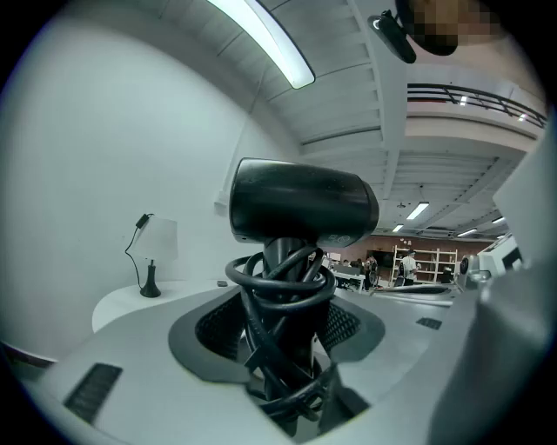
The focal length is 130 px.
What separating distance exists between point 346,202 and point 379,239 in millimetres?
7269

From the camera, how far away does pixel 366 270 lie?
495.6 centimetres

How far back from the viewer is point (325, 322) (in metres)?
0.076

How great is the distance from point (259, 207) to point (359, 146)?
185.0 cm

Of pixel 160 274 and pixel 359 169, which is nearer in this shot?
pixel 160 274

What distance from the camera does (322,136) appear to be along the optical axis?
1.523 m

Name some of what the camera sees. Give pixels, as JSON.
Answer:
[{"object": "small black-stemmed lamp", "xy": [152, 256]}]

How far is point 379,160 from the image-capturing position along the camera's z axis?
5.522 ft

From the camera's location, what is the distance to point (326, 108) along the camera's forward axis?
1104 millimetres

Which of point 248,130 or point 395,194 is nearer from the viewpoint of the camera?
point 248,130

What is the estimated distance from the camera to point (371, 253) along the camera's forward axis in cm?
544.7

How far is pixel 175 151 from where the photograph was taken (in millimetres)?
585

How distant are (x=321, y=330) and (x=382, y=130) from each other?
189.7 centimetres

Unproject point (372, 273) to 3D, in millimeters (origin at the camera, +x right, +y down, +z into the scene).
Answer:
(4148, 2235, 4852)

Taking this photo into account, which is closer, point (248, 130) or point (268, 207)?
point (268, 207)

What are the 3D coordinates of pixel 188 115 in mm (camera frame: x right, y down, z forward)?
(-563, -682, 591)

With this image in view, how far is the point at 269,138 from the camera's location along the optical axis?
1.214 metres

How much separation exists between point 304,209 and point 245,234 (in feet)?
0.162
